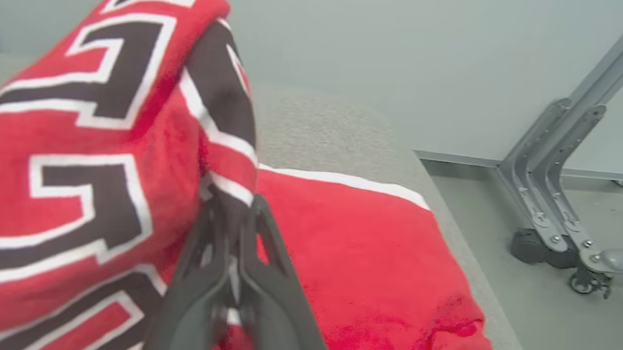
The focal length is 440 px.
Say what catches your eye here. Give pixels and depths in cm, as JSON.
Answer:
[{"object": "grey angled metal brace", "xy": [555, 167], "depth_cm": 93.8}]

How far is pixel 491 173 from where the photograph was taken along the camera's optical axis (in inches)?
38.77

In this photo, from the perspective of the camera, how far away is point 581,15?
72.9cm

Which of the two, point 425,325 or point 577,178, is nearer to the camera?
point 425,325

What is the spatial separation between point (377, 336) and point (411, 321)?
0.02 m

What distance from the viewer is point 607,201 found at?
1.10 metres

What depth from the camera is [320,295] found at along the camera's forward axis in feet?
0.62

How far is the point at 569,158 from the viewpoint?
3.073 ft

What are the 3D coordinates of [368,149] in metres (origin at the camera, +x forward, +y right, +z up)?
(0.351, 0.041, 0.020)

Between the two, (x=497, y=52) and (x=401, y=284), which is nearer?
(x=401, y=284)

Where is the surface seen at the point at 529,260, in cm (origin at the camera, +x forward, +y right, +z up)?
(88.3, 38.6, -15.5)

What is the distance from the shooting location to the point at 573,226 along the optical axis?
893 millimetres

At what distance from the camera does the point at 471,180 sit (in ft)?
3.34

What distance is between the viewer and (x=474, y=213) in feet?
3.11

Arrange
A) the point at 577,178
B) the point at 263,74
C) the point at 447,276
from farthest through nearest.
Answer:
the point at 577,178, the point at 263,74, the point at 447,276

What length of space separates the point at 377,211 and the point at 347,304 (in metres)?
0.07

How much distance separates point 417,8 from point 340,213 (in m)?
0.52
